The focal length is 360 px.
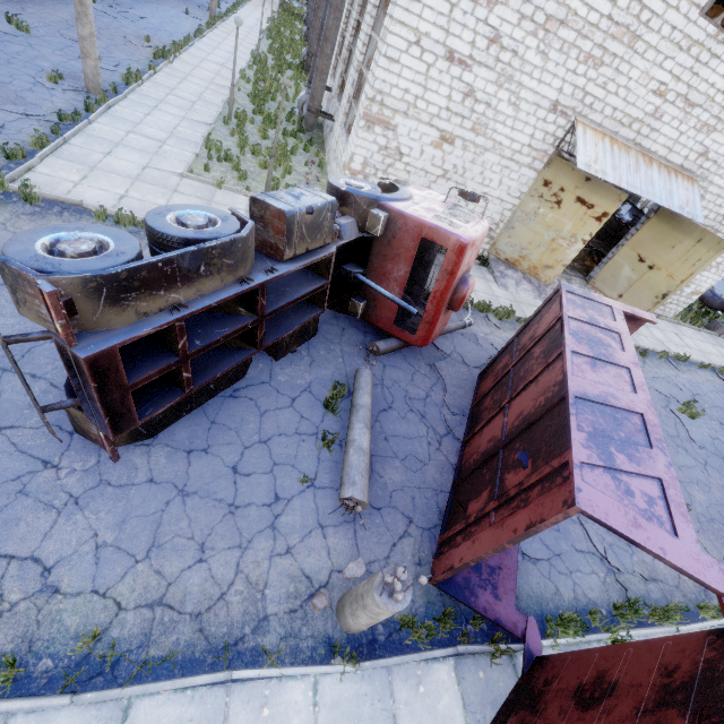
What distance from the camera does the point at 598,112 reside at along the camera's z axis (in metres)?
11.4

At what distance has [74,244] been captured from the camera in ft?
13.5

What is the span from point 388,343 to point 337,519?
432 centimetres

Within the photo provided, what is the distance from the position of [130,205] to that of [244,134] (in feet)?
26.8

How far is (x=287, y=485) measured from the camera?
233 inches

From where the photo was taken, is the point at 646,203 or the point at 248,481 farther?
the point at 646,203

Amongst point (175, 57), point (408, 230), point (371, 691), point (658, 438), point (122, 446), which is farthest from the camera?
point (175, 57)

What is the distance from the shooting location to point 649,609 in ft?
21.6

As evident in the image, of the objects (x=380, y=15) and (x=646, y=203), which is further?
(x=646, y=203)

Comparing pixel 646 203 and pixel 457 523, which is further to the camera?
pixel 646 203

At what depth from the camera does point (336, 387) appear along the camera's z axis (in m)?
7.26

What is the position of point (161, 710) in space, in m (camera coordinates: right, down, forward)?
(-2.12, 3.69, 3.83)

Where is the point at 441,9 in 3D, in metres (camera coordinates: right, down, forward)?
(2.05, -9.07, 9.31)

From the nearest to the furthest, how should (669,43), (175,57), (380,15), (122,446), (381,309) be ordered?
(122,446) → (381,309) → (669,43) → (380,15) → (175,57)

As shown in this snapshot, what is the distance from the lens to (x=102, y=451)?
17.3 feet

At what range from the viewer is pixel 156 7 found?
80.9ft

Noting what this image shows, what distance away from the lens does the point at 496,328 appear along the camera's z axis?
462 inches

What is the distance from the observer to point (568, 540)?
23.2 feet

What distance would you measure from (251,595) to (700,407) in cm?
1604

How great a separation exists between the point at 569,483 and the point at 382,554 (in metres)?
3.19

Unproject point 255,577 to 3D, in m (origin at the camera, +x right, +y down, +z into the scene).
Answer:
(-1.45, 2.92, 4.91)

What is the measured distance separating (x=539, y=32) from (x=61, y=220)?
1303 centimetres

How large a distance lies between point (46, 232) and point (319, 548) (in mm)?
5391
